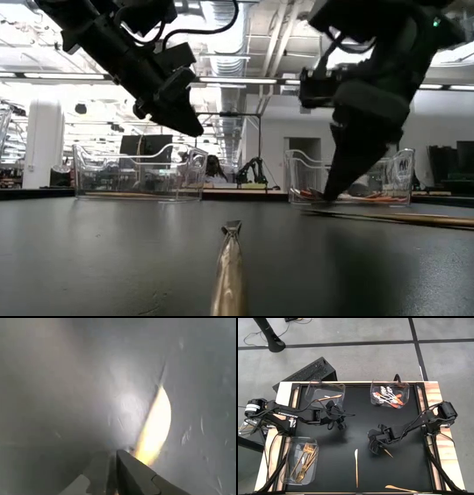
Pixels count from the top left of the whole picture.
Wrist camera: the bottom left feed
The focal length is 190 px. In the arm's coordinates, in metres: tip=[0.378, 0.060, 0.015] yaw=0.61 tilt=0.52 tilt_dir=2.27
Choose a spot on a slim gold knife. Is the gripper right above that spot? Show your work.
Slim gold knife: pixel (154, 427)
Going straight down, the gripper lands at: (111, 457)
Gap right in the image: about 0.030 m
Gap up in the image: about 0.020 m
Image right, in the arm's axes = (cos(yaw), sin(yaw)) = (cos(0.61), sin(0.61)) = (0.820, 0.573)
Image up, in the arm's axes = (-sin(yaw), cos(yaw)) = (-0.573, 0.820)
Move = gap right * image right + gap up * image up = 0.030 * (0.820, 0.573) + 0.020 * (-0.573, 0.820) = (0.013, 0.034) m
Target = tip + move = (0.378, 0.060) + (0.013, 0.034) = (0.391, 0.094) m
Distance to move = sqrt(0.013^2 + 0.034^2) = 0.036 m
Lined up (within 0.02 m)? 0.036 >= 0.02, so no
